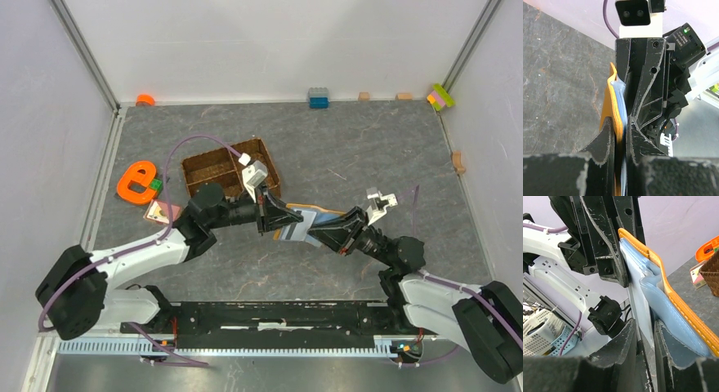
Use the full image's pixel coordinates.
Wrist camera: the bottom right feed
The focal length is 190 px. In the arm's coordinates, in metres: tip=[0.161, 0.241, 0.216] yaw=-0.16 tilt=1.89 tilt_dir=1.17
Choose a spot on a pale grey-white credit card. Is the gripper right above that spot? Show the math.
Pale grey-white credit card: pixel (638, 298)
Spot straight below the gripper: (644, 322)
Gap right in the picture ≈ 0.006 m, after correcting for the viewing angle (in raw pixels, the point is left of the landing spot)
Gap up in the picture ≈ 0.009 m
Picture right, in the arm's axes = (cos(yaw), sin(yaw)) = (cos(-0.16), sin(-0.16)) = (0.987, -0.159)
Picture up, in the arm's axes = (-sin(yaw), cos(yaw)) = (0.159, 0.987)
Move = gap right × picture right + gap up × picture up = 0.006 × (0.987, -0.159) + 0.009 × (0.159, 0.987) = (0.007, 0.008) m
Target = tip + move = (0.161, 0.241) + (0.007, 0.008) = (0.168, 0.249) m
Length of the move = √(0.007² + 0.008²) = 0.011 m
Lined up (within 0.02 m)? 0.011 < 0.02, so yes
